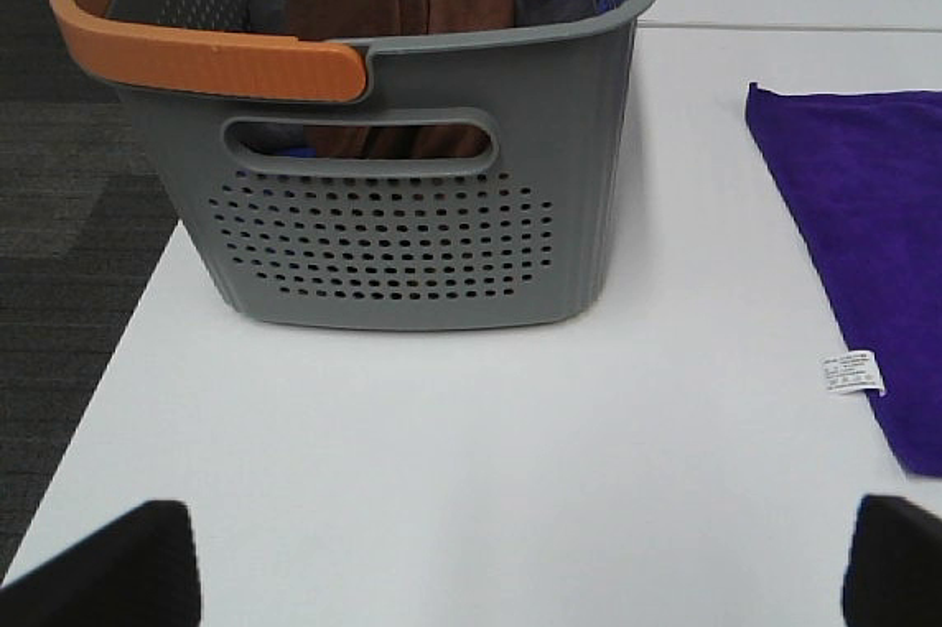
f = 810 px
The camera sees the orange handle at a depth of 0.32 m.
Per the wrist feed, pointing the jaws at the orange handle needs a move up.
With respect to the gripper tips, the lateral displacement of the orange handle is 0.12 m to the left.
